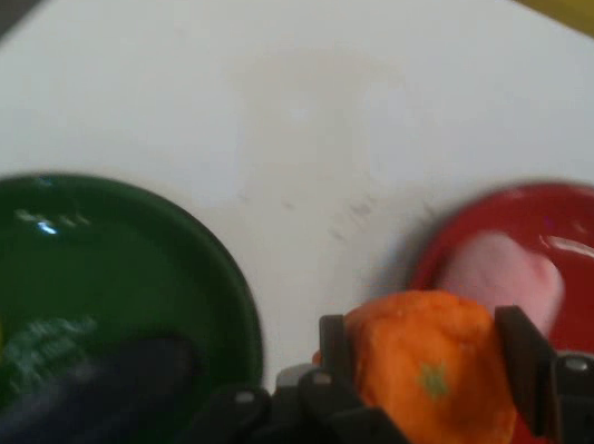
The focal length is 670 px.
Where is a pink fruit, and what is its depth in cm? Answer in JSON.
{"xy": [505, 277], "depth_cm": 36.1}
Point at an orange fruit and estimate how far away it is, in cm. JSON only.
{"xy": [431, 384], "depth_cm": 16.1}
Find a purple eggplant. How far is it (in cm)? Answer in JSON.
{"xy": [66, 411], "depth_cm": 30.2}
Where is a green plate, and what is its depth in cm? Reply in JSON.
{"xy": [109, 256], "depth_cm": 38.8}
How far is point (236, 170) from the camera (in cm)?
43.7
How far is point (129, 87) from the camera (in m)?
0.45
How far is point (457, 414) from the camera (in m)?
0.16
